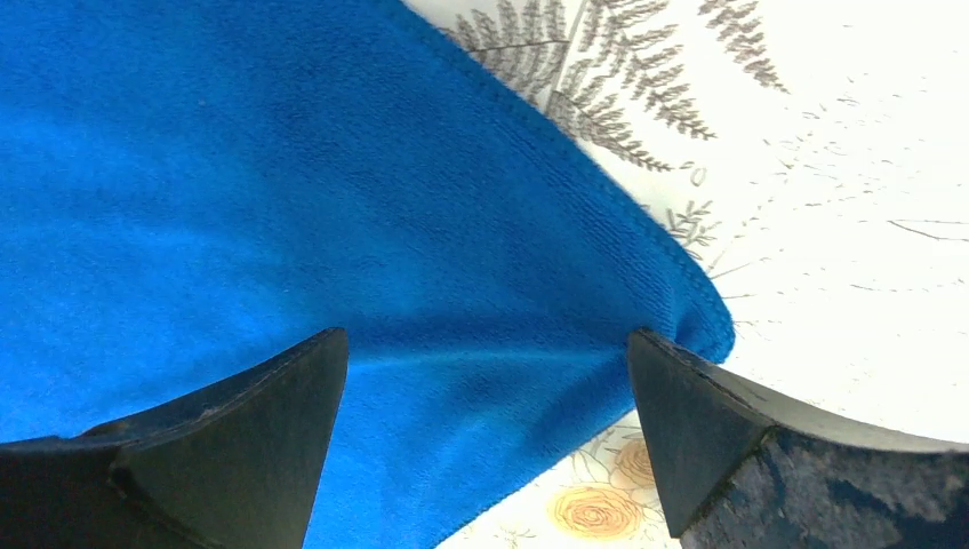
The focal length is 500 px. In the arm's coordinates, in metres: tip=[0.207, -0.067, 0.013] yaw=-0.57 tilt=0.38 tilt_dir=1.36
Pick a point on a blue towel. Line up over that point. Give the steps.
Blue towel: at (280, 177)
Where the gripper would land: (491, 318)
Gap right in the image ≈ -0.064 m
Gap up in the image ≈ 0.044 m
Image right, in the arm's axes = (cos(yaw), sin(yaw)) = (cos(-0.57), sin(-0.57)) = (0.842, -0.540)
Image up, in the arm's axes = (-sin(yaw), cos(yaw)) = (0.540, 0.842)
Move = gap right × image right + gap up × image up = -0.064 × (0.842, -0.540) + 0.044 × (0.540, 0.842) = (-0.030, 0.072) m
New position = tip + move = (0.207, -0.067) + (-0.030, 0.072) = (0.177, 0.005) m
Distance to move = √((-0.030)² + 0.072²) = 0.078 m
Lined up before the move (within 0.02 m)? 0.078 ≥ 0.02, so no
